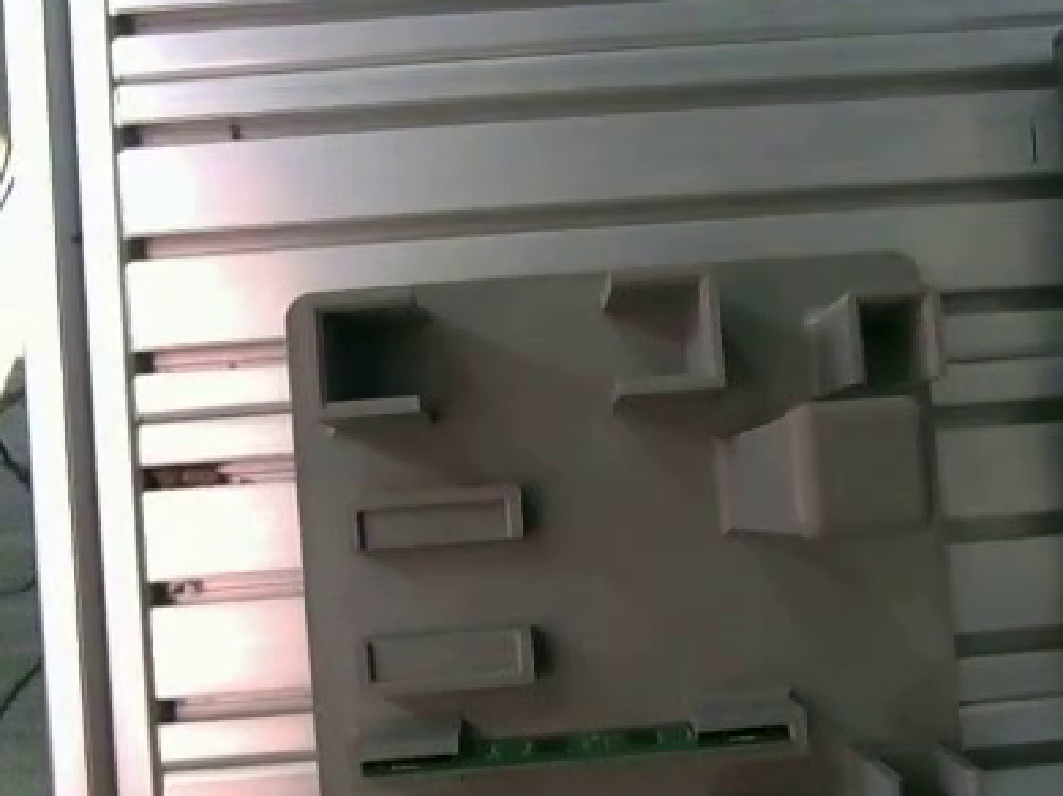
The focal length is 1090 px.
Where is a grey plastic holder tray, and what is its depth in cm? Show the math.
Location: (625, 554)
Endpoints: (310, 607), (943, 556)
Span in the image = √((943 - 310)² + (607 - 556)²) = 635 px
Physical span ≈ 21.4 cm
Depth = focal length × physical span / span in the image = 1090 × 21.4 / 635 = 36.7 cm
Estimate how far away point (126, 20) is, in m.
0.376
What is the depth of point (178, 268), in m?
0.371
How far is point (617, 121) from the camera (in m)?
0.375
